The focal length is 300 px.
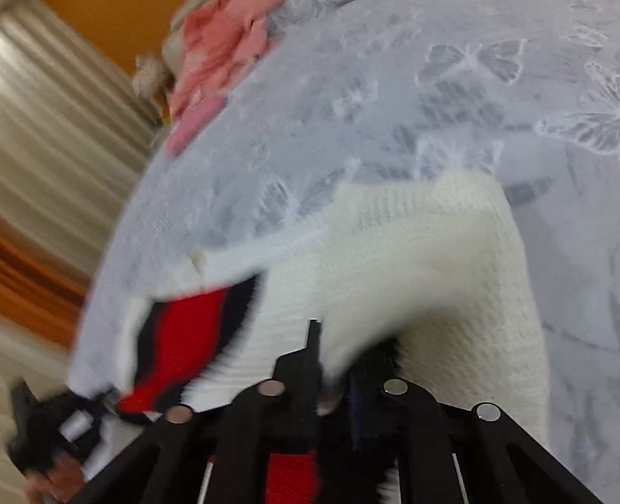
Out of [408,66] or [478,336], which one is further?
[408,66]

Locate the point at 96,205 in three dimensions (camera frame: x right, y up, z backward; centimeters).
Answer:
(-121.2, 26.3, -136.4)

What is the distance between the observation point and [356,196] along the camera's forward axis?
0.230 metres

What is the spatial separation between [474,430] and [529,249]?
4.85 inches

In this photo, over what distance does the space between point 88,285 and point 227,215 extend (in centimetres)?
133.1

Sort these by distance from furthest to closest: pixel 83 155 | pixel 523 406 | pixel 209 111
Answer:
pixel 83 155 → pixel 209 111 → pixel 523 406

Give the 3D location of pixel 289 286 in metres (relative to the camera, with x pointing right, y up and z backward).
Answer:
(-0.016, -0.027, -0.232)

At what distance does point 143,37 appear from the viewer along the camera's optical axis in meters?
1.423

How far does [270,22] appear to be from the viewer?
0.895 metres

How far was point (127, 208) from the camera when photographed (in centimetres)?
93.3

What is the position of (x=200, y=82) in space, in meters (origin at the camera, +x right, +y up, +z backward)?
(-0.445, 0.670, -0.998)

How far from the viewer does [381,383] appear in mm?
78

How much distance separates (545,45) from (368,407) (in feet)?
1.243

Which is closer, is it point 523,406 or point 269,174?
point 523,406

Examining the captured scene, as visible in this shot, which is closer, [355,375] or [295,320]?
[355,375]

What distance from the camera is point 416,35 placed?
1.147 ft

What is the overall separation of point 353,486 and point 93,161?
194.7cm

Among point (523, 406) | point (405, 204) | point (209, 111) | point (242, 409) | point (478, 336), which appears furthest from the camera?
point (209, 111)

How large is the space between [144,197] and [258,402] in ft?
2.988

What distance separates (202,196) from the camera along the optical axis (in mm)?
470

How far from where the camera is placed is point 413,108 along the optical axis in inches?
10.17

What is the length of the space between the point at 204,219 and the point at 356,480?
15.03 inches

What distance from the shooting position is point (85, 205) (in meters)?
1.308
